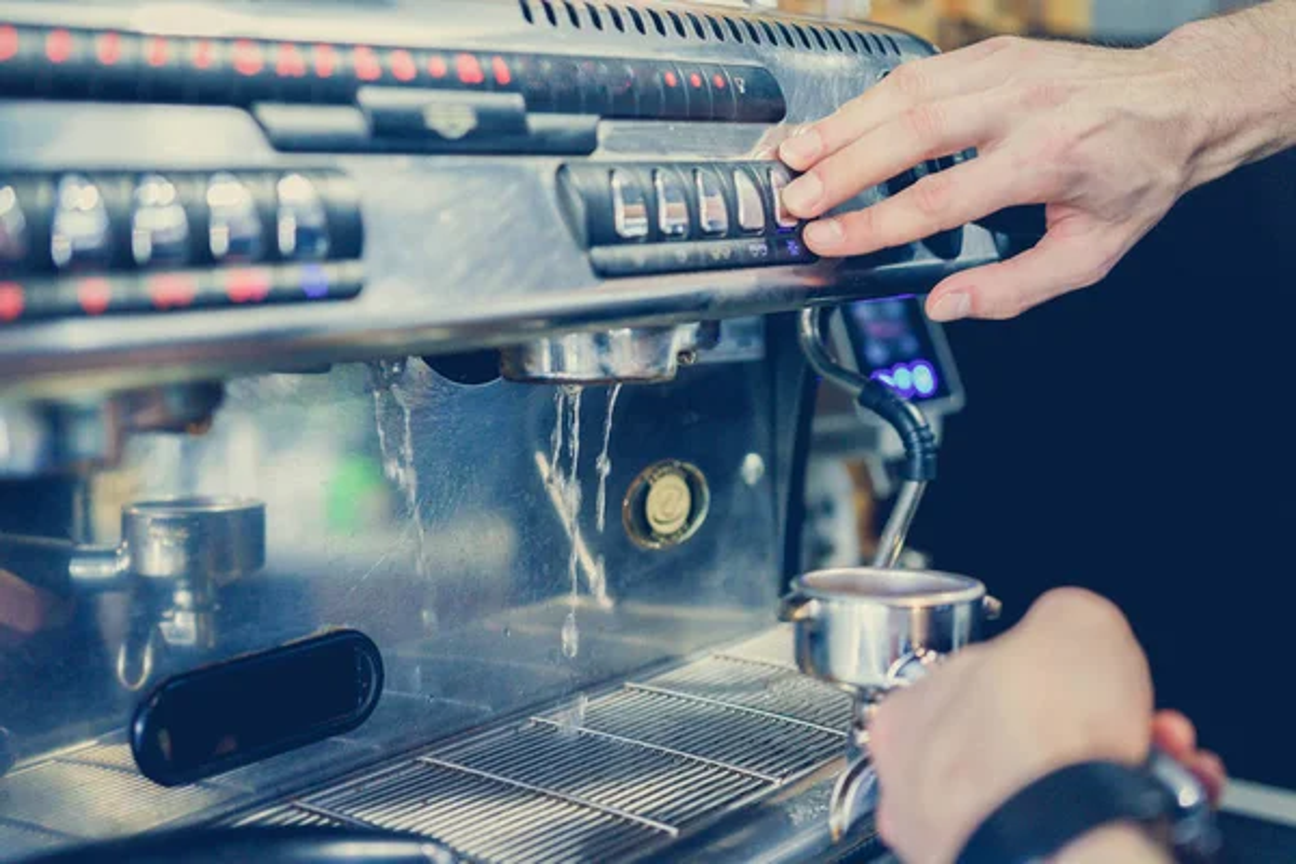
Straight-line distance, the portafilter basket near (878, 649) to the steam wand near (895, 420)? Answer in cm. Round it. 21
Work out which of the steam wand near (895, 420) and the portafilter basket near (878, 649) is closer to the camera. portafilter basket
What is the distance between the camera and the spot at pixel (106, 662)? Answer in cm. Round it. 83
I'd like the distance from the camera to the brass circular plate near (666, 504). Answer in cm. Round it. 106
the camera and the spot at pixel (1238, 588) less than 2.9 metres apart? yes
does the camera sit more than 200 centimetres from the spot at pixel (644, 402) no
